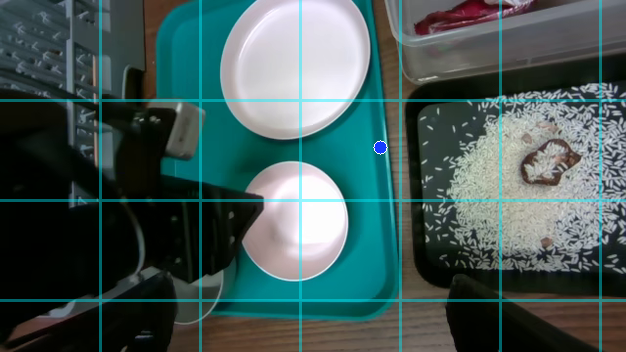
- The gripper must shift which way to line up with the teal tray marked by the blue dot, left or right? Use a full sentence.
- For alignment with the teal tray marked by the blue dot, the direction of travel is right.
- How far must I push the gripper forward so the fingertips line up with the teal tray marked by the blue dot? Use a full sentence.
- Along the gripper's pointing direction, the teal tray marked by the blue dot lies ahead of the fingertips by 9.9 in.
